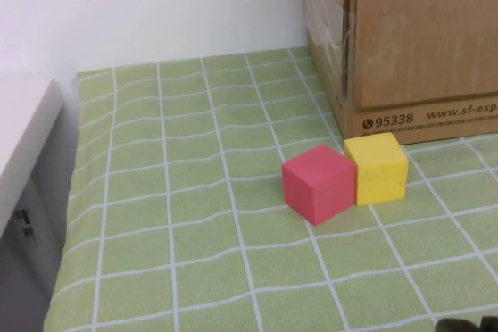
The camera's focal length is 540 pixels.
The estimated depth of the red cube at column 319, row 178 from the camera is 363 mm.
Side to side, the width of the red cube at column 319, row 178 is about 58 mm.
